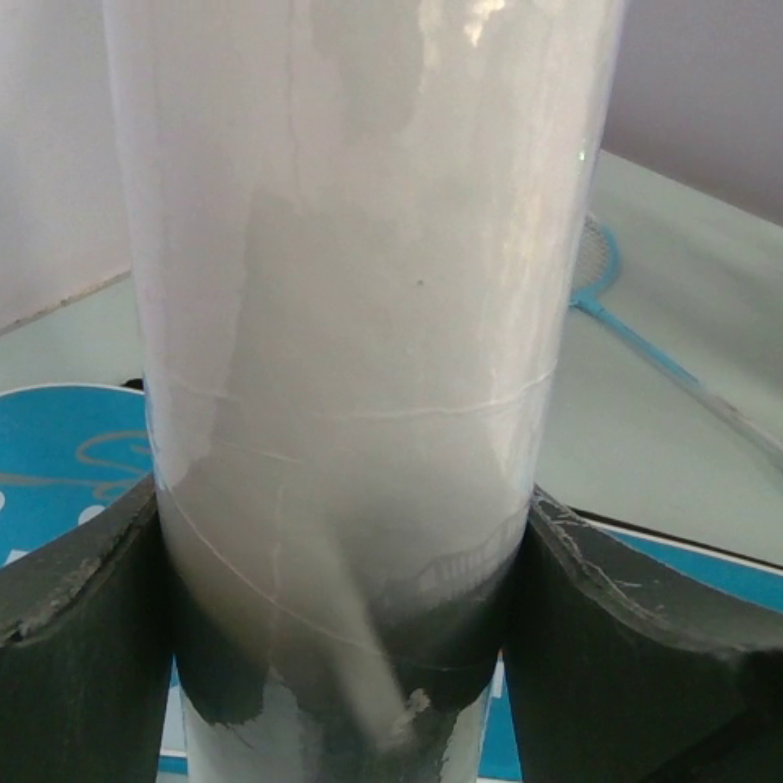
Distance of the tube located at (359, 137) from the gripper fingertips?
Something like 9.1 cm.

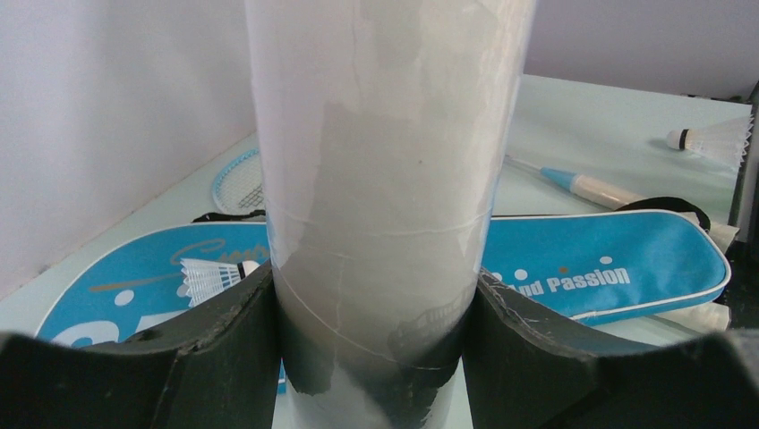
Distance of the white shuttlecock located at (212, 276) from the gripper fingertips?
Something like 33.5 cm.

